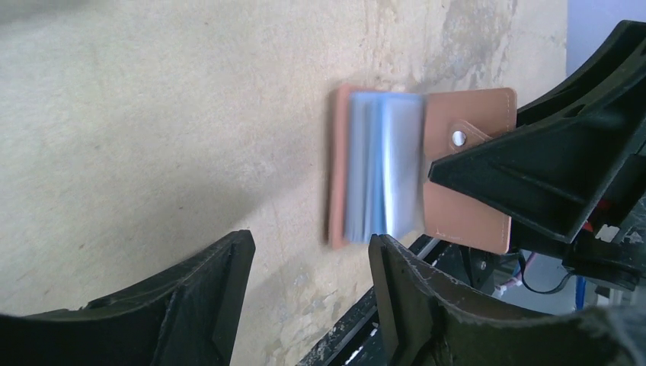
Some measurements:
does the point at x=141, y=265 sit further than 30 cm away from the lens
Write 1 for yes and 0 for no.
0
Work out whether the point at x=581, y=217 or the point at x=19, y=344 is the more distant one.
point at x=581, y=217
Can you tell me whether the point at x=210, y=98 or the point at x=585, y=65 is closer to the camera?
point at x=210, y=98
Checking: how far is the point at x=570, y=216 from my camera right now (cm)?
17.0
